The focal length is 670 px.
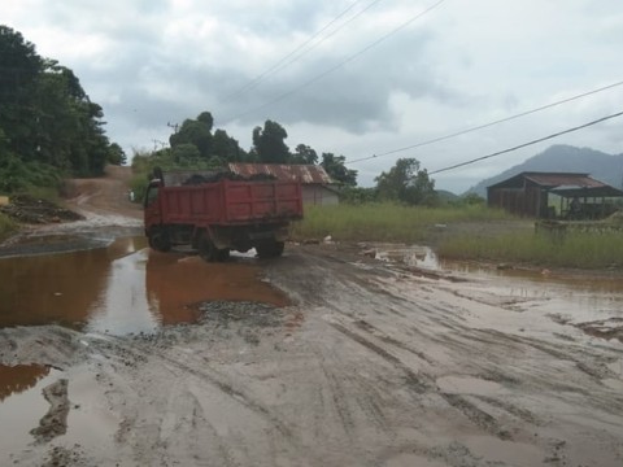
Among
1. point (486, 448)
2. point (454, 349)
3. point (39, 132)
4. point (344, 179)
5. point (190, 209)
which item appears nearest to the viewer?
point (486, 448)

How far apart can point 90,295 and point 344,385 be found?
288 inches

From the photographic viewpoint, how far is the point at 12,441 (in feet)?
16.8

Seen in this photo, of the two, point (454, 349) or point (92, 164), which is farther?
point (92, 164)

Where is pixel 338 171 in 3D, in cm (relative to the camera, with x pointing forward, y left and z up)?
(5872, -235, 544)

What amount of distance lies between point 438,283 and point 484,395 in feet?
24.2

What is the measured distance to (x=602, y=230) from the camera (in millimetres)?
18143

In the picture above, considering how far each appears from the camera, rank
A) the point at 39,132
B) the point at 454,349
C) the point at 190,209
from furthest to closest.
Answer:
the point at 39,132 > the point at 190,209 > the point at 454,349

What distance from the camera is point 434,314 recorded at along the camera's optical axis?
9.90 m

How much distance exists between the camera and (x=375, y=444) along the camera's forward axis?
193 inches

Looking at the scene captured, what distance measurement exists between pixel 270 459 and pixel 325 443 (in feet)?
1.60

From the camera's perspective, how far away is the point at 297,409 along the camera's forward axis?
18.8 feet

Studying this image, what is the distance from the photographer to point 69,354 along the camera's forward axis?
25.7 feet

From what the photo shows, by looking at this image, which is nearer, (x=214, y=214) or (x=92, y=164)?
(x=214, y=214)

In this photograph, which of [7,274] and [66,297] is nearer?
[66,297]

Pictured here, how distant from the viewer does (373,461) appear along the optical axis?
4610 mm

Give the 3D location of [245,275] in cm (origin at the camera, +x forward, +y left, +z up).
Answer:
(1453, 143, -92)

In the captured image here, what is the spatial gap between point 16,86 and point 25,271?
35336 mm

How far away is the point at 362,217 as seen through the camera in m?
26.9

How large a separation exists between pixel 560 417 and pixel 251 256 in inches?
544

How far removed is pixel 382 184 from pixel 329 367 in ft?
134

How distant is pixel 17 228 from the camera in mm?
29672

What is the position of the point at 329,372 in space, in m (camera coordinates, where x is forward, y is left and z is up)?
(6.84, -0.18, -1.43)
